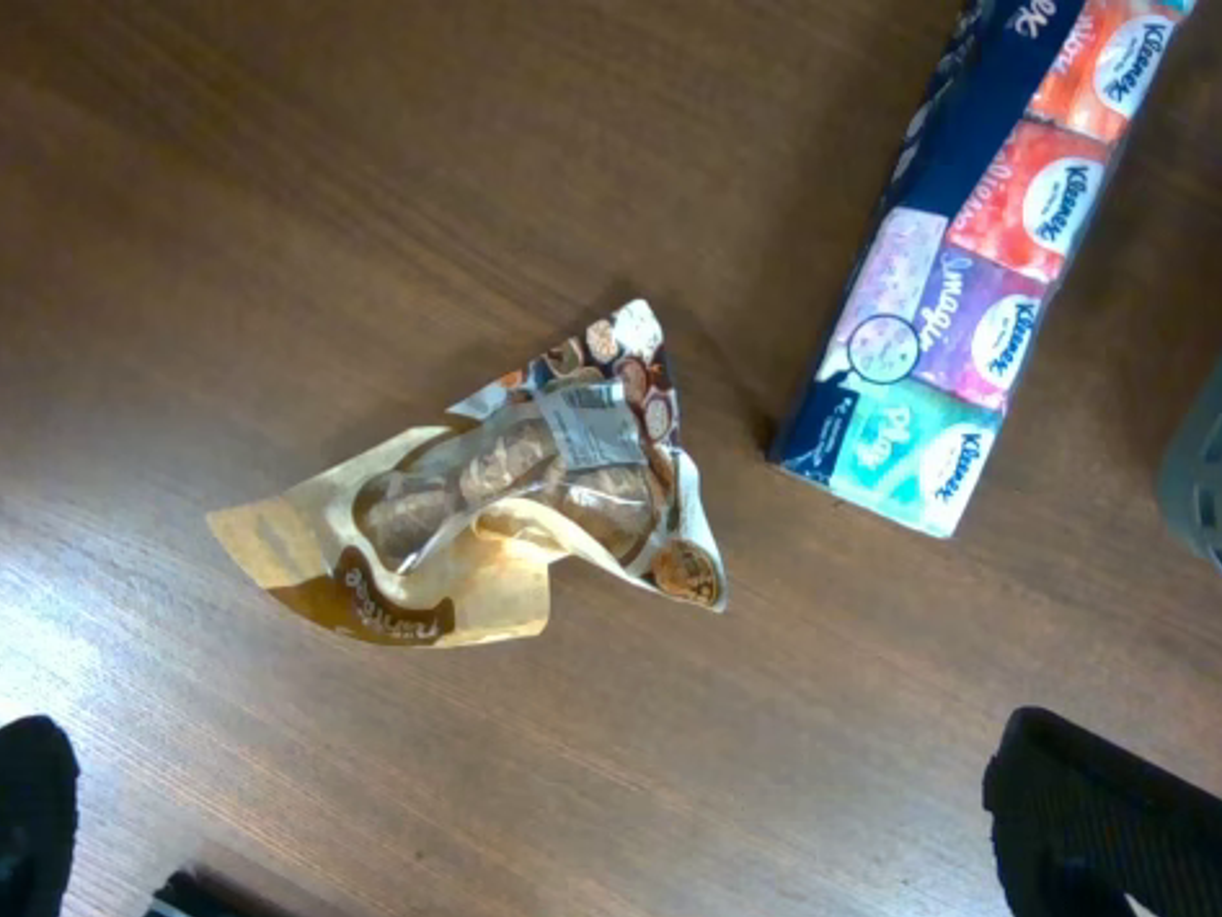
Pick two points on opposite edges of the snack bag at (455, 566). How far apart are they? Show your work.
True size ≈ 16.2 cm
Endpoints: (332, 629), (682, 452)
Size in pixels = √((682 - 332)² + (629 - 452)²) = 392 px
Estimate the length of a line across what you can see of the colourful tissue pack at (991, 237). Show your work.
True size ≈ 7.4 cm
Endpoints: (886, 190), (1065, 271)
Size in pixels = √((1065 - 886)² + (271 - 190)²) = 196 px
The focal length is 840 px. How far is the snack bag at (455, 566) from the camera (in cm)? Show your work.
Depth = focal length × true size / size in pixels = 840 × 16.2 / 392 = 34.7 cm
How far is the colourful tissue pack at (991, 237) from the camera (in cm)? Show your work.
Depth = focal length × true size / size in pixels = 840 × 7.4 / 196 = 31.7 cm
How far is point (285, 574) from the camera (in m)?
0.356
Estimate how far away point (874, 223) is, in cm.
34.0
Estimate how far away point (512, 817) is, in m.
0.404
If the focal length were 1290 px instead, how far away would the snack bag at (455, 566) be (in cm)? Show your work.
Depth = focal length × true size / size in pixels = 1290 × 16.2 / 392 = 53.3 cm
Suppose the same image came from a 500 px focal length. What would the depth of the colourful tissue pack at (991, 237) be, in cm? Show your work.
Depth = focal length × true size / size in pixels = 500 × 7.4 / 196 = 18.9 cm
